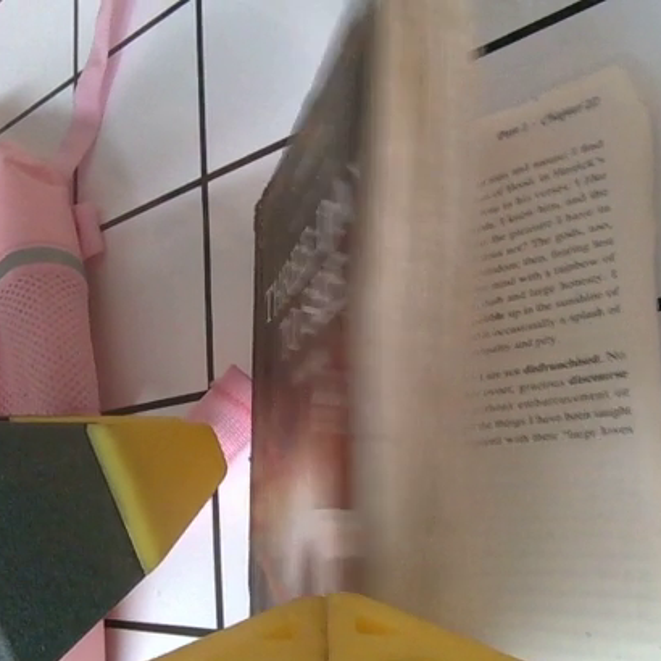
(1) Scanning sideways across the image, starting from which edge, right or left, would the pink strap near x=221, y=411 turn up sooner? Return JSON.
Solution: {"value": "left"}
(2) To push the pink strap near x=221, y=411 toward the printed page near x=573, y=323, which side of the pink strap near x=221, y=411 does my hand go on, left or right, from the camera's view? Return JSON.
Solution: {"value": "left"}
